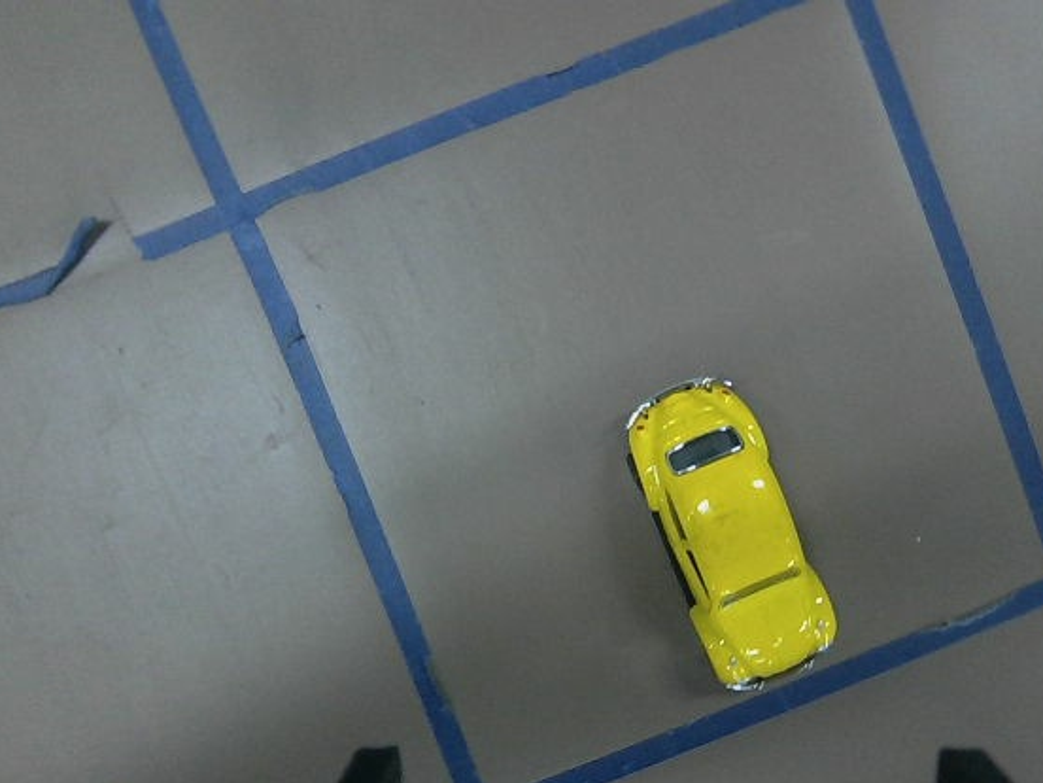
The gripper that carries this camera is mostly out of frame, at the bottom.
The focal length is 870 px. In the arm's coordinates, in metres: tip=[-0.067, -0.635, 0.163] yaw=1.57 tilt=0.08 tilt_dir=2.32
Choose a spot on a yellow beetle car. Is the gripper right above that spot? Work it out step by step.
Yellow beetle car: at (762, 613)
Spot straight below the gripper: (601, 589)
Error right in the picture ~ 0.052 m
Error up in the picture ~ -0.003 m
Picture right, in the arm's axes = (cos(yaw), sin(yaw)) = (cos(1.57), sin(1.57)) = (0.001, 1.000)
Picture up, in the arm's axes = (-sin(yaw), cos(yaw)) = (-1.000, 0.001)
Move = error right * picture right + error up * picture up = 0.052 * (0.001, 1.000) + (-0.003) * (-1.000, 0.001) = (0.003, 0.052) m
Goal = tip + move = (-0.067, -0.635) + (0.003, 0.052) = (-0.064, -0.583) m
Distance to move = sqrt(0.003**2 + 0.052**2) = 0.052 m
Lined up (within 0.02 m)? 0.052 >= 0.02, so no
